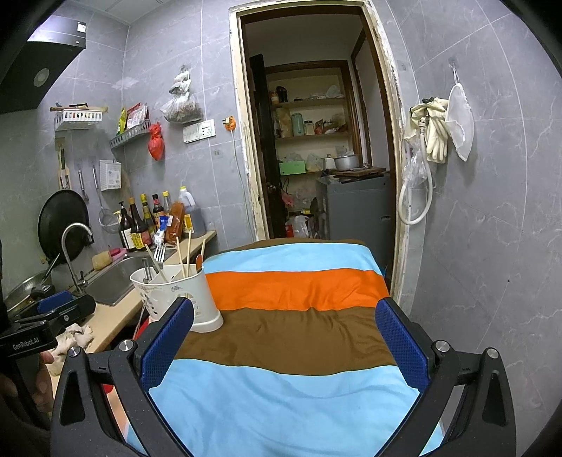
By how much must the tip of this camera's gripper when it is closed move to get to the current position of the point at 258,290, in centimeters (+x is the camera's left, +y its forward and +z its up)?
(5.8, 37.4, -9.0)

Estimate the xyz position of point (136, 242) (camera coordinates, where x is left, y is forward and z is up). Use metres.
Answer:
(0.723, 0.889, -0.027)

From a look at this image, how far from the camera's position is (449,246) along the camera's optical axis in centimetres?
70.0

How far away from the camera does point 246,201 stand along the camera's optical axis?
1004 mm

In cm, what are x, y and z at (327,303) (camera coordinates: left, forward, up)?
(-9.6, 43.5, -13.9)

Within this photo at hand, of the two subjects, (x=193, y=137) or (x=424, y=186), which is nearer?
(x=424, y=186)

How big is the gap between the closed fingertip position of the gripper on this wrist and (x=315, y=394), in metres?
0.210

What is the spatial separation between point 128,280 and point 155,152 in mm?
633

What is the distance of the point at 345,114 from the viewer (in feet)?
6.353

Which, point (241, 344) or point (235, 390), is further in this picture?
point (241, 344)

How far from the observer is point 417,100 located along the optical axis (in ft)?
2.343

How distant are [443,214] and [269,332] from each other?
0.846 metres

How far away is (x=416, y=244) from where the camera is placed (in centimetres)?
96.3

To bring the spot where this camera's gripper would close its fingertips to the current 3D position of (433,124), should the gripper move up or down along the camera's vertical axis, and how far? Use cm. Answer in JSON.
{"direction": "up", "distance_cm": 46.7}

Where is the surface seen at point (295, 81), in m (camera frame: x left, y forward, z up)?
(-0.140, 1.885, 1.679)

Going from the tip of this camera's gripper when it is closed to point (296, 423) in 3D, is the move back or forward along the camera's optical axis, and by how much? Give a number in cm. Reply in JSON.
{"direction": "forward", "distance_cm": 6.2}

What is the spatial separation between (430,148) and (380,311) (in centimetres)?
82.2

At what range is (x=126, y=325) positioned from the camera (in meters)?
0.436

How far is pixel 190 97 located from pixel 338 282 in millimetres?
990

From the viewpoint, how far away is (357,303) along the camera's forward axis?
16.63 inches

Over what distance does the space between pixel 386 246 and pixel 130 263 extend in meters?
1.571

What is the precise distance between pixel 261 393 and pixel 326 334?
0.155 m

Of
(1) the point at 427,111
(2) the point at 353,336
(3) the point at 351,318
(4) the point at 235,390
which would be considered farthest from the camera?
(1) the point at 427,111

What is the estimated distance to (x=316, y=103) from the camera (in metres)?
1.924

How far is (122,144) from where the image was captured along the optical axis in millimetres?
869

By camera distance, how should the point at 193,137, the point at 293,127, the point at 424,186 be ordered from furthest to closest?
the point at 293,127
the point at 193,137
the point at 424,186
